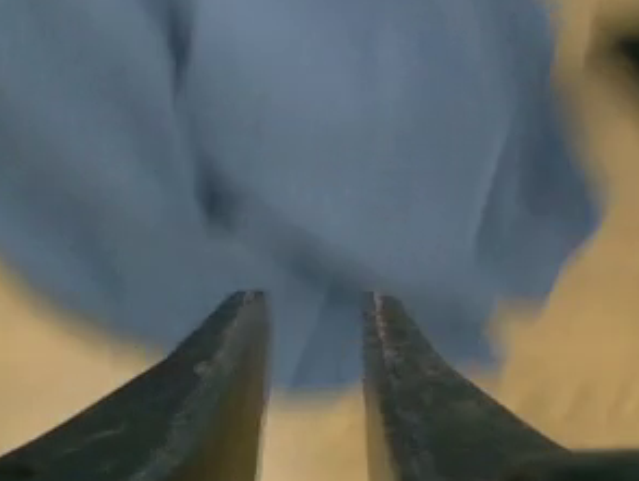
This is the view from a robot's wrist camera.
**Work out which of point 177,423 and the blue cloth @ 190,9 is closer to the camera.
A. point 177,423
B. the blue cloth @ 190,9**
A

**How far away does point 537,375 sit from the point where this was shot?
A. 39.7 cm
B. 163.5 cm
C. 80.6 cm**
A

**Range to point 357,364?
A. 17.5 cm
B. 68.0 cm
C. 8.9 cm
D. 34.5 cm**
D

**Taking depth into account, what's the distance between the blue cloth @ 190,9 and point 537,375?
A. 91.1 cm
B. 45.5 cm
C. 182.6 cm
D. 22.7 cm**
D

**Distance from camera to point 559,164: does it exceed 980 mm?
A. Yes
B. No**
B

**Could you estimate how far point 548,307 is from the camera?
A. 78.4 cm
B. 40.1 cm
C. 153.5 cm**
B

